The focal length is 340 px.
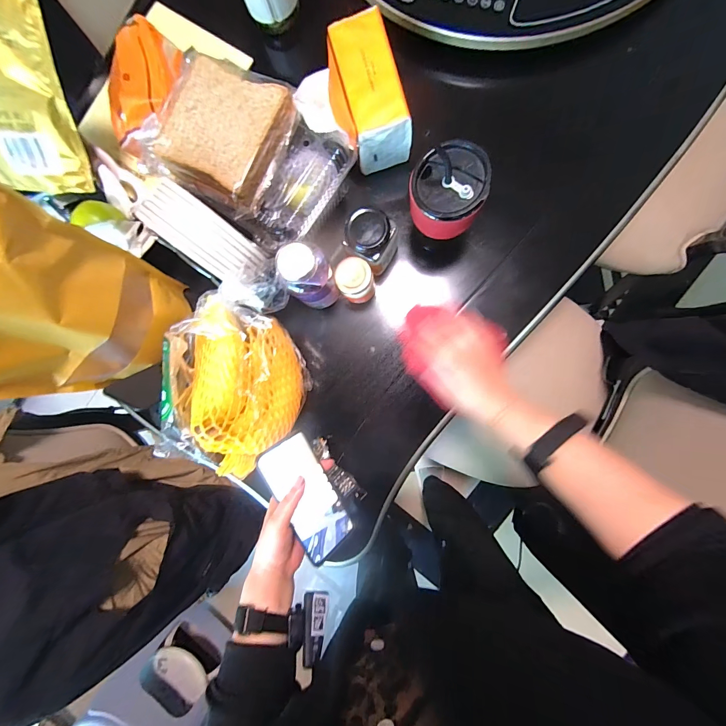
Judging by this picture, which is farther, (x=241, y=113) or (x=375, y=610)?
(x=241, y=113)

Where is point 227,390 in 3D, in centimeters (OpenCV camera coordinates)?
(-16.7, 3.4, 41.1)

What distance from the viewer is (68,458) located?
0.63m

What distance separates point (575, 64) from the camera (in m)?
0.50

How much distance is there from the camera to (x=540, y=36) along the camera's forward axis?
477 mm

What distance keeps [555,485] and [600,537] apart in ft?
0.19

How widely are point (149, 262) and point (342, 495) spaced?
0.43 metres

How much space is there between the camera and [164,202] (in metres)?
0.38

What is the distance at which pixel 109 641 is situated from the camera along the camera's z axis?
0.50 metres

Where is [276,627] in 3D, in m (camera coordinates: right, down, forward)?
(-0.097, 0.297, 0.377)

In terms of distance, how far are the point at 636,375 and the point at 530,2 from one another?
653 mm

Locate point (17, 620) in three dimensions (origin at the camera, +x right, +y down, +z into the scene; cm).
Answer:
(-44.2, 32.9, 42.9)

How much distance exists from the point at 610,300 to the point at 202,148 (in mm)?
1281

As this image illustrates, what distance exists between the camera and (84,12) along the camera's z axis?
685 mm

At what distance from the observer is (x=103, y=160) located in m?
0.49

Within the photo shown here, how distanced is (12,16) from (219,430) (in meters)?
0.52

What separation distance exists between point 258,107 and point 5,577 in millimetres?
702

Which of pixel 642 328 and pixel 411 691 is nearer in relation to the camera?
pixel 411 691

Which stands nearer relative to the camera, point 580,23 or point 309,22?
point 580,23

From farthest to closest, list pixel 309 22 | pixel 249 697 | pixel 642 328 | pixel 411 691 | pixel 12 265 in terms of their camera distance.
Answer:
pixel 642 328 > pixel 309 22 > pixel 249 697 > pixel 12 265 > pixel 411 691

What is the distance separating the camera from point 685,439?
0.53 meters

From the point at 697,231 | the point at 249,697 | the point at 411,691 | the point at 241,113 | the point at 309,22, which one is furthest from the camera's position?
the point at 697,231

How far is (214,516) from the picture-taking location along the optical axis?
29.29 inches
